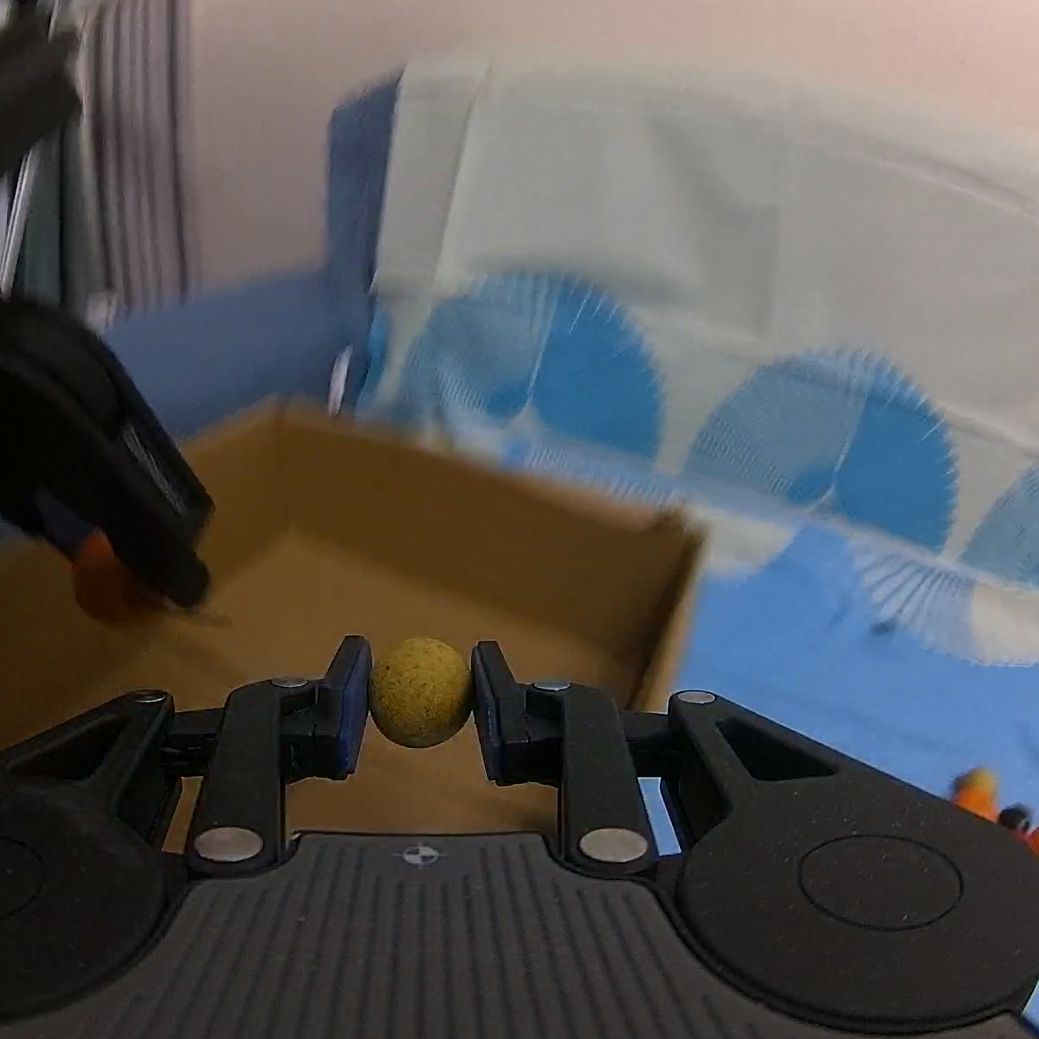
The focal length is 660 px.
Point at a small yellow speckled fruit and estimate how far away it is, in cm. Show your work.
Location: (421, 681)
Endpoints: (420, 638), (420, 747)
Span in the image = 747 - 638 = 109 px
Actual span ≈ 2.3 cm
Depth = focal length · actual span / span in the image = 660 · 2.3 / 109 = 13.9 cm
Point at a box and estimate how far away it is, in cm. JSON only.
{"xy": [339, 530], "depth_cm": 44.7}
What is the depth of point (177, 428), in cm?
47.7
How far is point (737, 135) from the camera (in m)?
0.47
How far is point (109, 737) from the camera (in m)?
0.08
